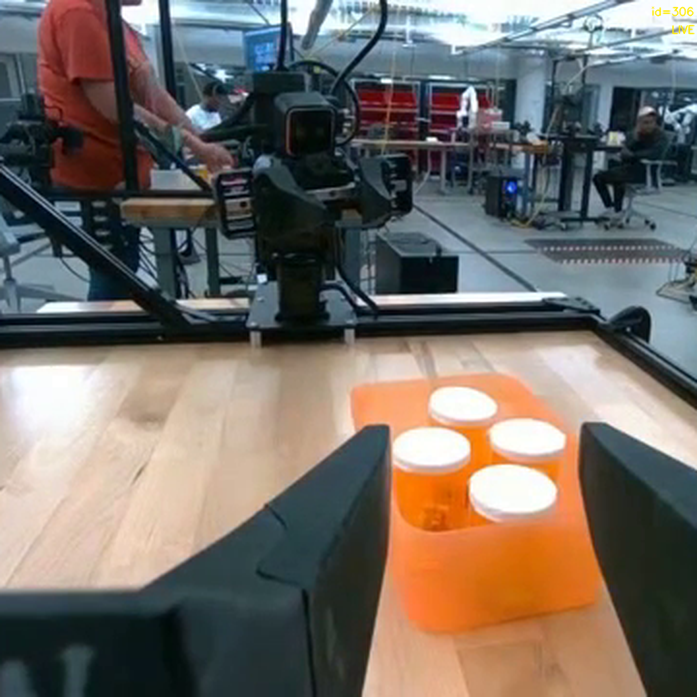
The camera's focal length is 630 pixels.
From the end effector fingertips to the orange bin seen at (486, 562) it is 8.6in.
